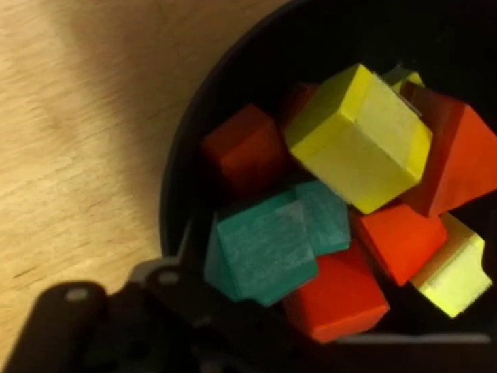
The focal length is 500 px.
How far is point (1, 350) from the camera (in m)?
0.244
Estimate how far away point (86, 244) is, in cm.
23.6
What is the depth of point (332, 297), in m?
0.207
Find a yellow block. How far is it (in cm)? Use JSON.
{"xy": [358, 141], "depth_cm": 16.1}
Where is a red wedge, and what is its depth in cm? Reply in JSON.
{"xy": [468, 166], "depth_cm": 17.5}
